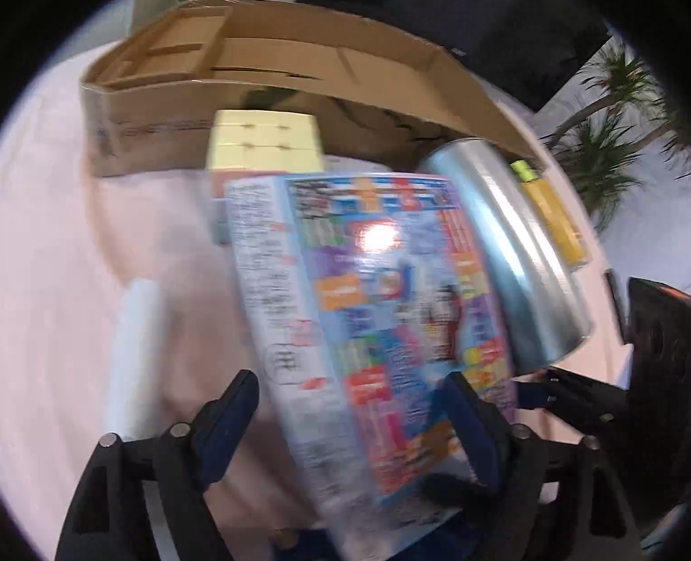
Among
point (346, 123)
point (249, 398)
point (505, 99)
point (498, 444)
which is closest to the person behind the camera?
point (498, 444)

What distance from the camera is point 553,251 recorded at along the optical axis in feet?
0.441

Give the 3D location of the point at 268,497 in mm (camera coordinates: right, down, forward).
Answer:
(-41, 112, 107)

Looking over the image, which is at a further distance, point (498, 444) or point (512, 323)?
point (512, 323)

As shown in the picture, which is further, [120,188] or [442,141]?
[442,141]

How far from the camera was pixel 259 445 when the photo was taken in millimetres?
118

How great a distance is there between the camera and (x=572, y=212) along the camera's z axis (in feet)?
1.387

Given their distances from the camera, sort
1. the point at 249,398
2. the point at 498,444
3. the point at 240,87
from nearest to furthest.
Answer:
1. the point at 498,444
2. the point at 249,398
3. the point at 240,87

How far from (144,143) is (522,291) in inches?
10.17

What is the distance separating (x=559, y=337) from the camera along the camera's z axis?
124 millimetres

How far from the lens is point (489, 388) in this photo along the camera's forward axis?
120mm

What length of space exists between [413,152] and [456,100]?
0.260m

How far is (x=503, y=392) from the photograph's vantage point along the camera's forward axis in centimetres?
12.4

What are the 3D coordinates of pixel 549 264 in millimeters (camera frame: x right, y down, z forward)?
(122, -11, 132)

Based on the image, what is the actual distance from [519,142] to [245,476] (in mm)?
398

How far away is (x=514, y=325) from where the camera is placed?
0.141 meters

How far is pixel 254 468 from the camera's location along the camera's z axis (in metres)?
0.112

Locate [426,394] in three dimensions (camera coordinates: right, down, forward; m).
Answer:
(0.034, 0.048, 0.107)

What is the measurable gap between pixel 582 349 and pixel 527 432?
31.7 cm

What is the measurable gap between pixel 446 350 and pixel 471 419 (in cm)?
4.2

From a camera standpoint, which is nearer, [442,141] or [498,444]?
[498,444]

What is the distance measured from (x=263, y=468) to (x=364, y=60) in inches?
20.43

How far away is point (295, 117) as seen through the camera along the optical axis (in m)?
0.138
